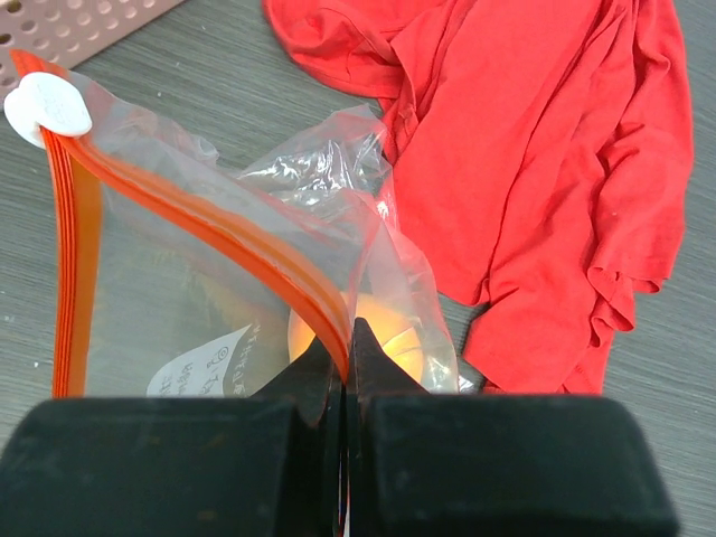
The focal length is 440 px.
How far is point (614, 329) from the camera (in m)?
0.343
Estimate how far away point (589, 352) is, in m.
0.351
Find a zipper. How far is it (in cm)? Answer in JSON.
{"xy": [235, 245], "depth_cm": 9.8}
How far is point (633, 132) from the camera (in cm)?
37.1
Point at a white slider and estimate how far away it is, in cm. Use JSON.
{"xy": [46, 101], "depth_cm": 10.2}
